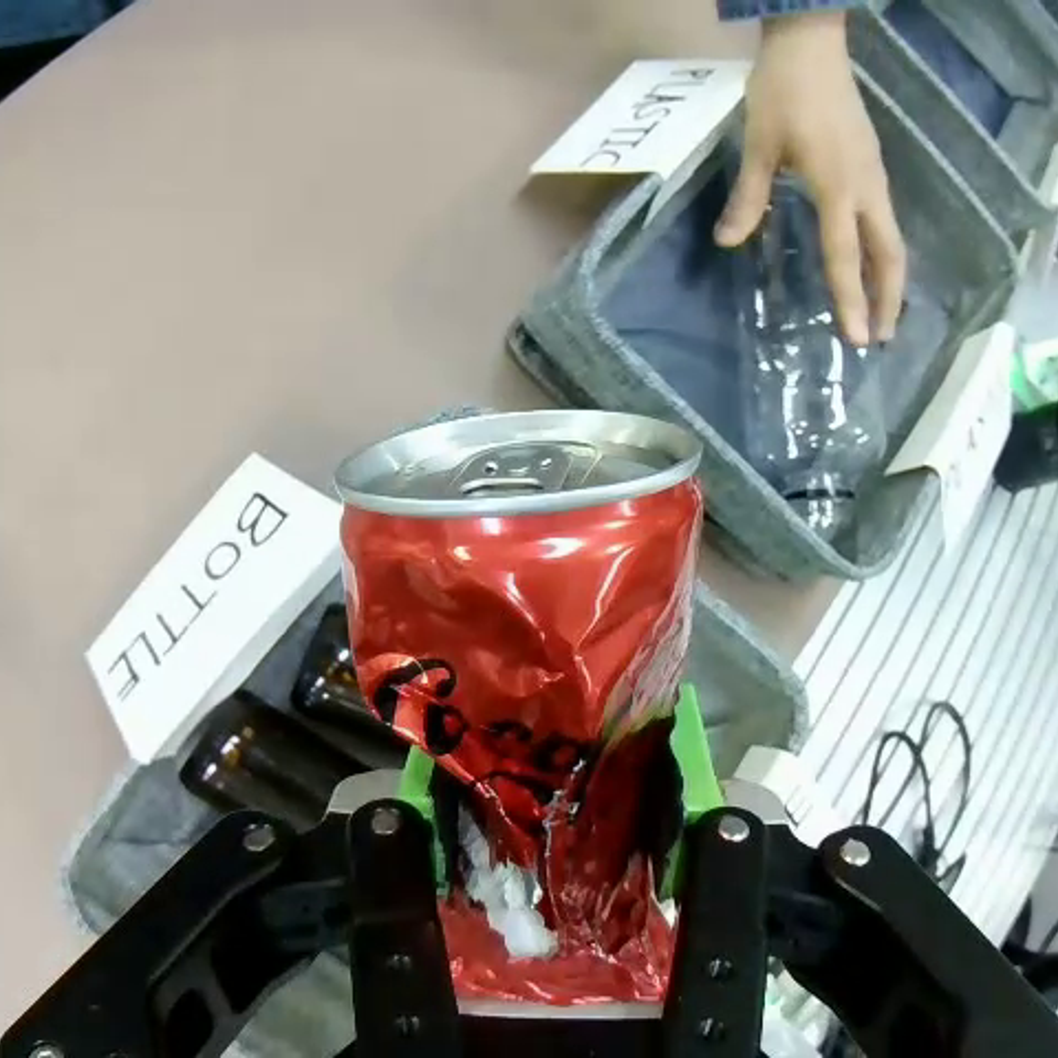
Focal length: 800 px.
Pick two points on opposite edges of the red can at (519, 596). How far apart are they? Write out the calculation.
Real size ≈ 7.4 cm
Edge pixels: (519, 415), (519, 862)
Size in the image = 862 - 415 = 447 px
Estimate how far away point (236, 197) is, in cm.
40.8
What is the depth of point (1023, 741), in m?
0.677
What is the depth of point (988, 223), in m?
0.429
